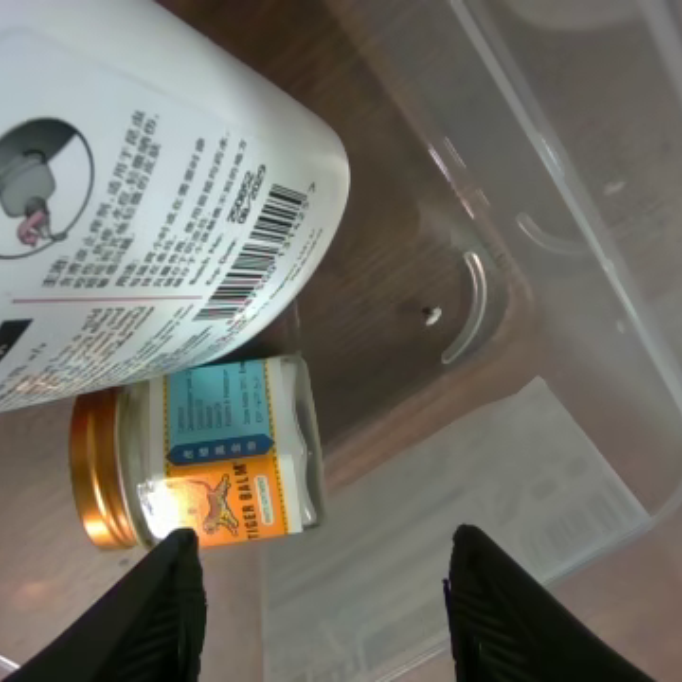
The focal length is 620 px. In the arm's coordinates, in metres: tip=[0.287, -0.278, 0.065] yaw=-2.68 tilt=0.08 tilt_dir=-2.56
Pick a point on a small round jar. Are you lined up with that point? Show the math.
Small round jar: pixel (205, 472)
Spot straight below the gripper: (311, 413)
Error right in the picture ≈ -0.022 m
Error up in the picture ≈ -0.006 m
Picture right, in the arm's axes = (cos(yaw), sin(yaw)) = (cos(-2.68), sin(-2.68)) = (-0.895, -0.445)
Picture up, in the arm's axes = (-sin(yaw), cos(yaw)) = (0.445, -0.895)
Move = error right × picture right + error up × picture up = -0.022 × (-0.895, -0.445) + (-0.006) × (0.445, -0.895) = (0.017, 0.015) m
New position = tip + move = (0.287, -0.278) + (0.017, 0.015) = (0.304, -0.263) m
Length of the move = √(0.017² + 0.015²) = 0.023 m
Lined up (within 0.02 m)? 0.023 ≥ 0.02, so no
